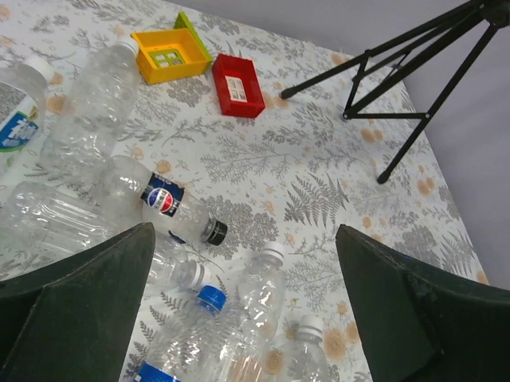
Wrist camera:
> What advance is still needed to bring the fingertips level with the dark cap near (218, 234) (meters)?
0.122 m.
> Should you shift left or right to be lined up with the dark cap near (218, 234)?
Left.
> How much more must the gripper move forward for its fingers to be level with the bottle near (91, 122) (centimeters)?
23.4 cm.
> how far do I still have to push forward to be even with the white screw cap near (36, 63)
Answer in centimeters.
24.3 cm.
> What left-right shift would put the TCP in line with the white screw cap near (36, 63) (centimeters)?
Left by 23.3 cm.
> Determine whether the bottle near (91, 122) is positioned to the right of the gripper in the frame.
No.
